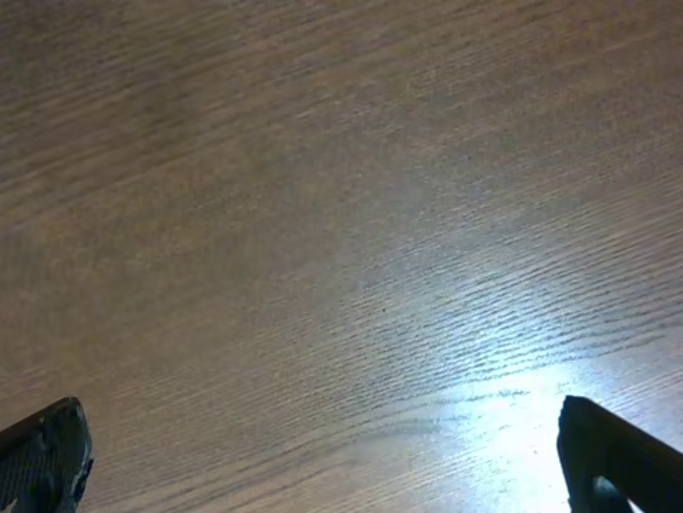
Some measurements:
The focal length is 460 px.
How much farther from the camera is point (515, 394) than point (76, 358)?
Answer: Something like 1.7 inches.
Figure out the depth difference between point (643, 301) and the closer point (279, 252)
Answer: Estimated 1.5 inches.
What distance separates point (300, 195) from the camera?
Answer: 7.9 inches from the camera.
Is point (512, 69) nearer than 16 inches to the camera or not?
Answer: Yes
